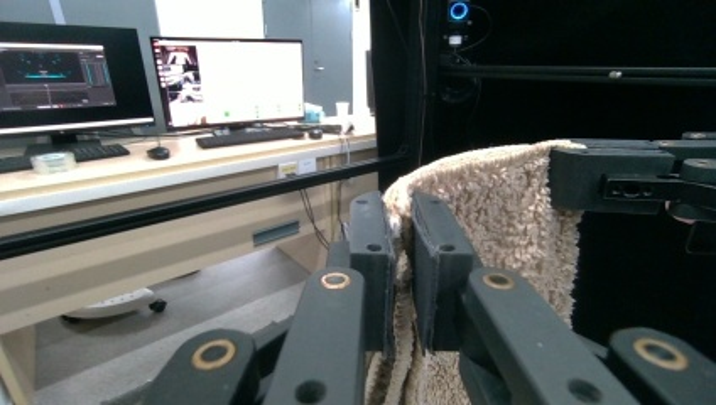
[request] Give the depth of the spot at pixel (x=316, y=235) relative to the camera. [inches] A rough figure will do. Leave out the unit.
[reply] 69
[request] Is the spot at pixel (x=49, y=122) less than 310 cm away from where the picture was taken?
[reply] Yes
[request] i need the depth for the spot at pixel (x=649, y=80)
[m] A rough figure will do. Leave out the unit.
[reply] 0.86
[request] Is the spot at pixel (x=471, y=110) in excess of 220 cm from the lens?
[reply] No
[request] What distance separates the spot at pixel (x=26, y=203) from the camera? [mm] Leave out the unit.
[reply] 955
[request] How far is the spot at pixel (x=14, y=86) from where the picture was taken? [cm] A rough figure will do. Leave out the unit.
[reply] 120
